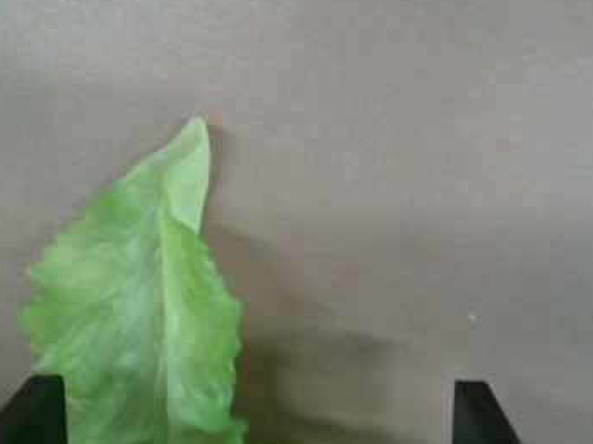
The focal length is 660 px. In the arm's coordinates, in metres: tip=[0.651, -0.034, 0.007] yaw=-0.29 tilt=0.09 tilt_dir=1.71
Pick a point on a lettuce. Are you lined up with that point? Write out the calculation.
Lettuce: pixel (130, 318)
Going straight down, the gripper lands at: (267, 381)
Offset right in the picture ~ -0.032 m
Offset up in the picture ~ 0.021 m
Picture right, in the arm's axes = (cos(yaw), sin(yaw)) = (cos(-0.29), sin(-0.29)) = (0.958, -0.286)
Picture up, in the arm's axes = (-sin(yaw), cos(yaw)) = (0.286, 0.958)
Move = offset right * picture right + offset up * picture up = -0.032 * (0.958, -0.286) + 0.021 * (0.286, 0.958) = (-0.025, 0.029) m
Target = tip + move = (0.651, -0.034) + (-0.025, 0.029) = (0.626, -0.005) m
Distance to move = sqrt((-0.025)**2 + 0.029**2) = 0.038 m
Lined up (within 0.02 m)? 0.038 >= 0.02, so no
